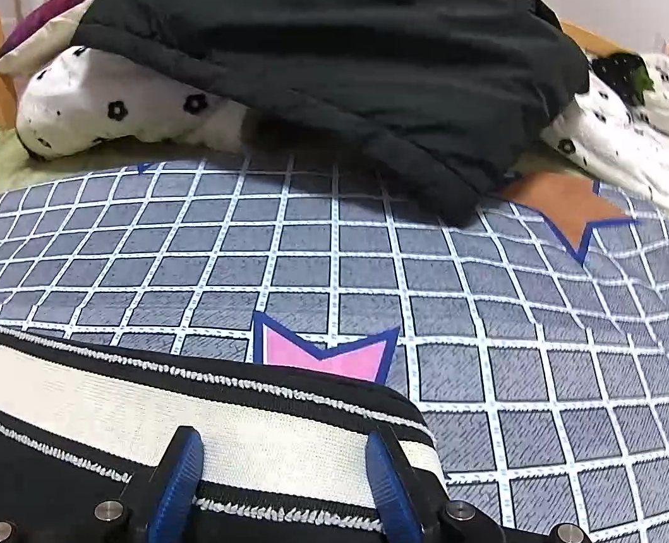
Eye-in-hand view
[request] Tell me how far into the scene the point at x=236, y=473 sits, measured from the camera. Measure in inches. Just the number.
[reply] 4.0
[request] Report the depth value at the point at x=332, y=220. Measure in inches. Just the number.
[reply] 11.8
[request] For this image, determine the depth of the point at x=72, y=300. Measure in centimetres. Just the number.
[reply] 23.0
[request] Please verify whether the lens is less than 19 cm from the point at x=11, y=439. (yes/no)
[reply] Yes
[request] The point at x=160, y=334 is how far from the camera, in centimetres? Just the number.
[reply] 20.6
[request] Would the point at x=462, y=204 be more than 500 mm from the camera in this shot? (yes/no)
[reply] No
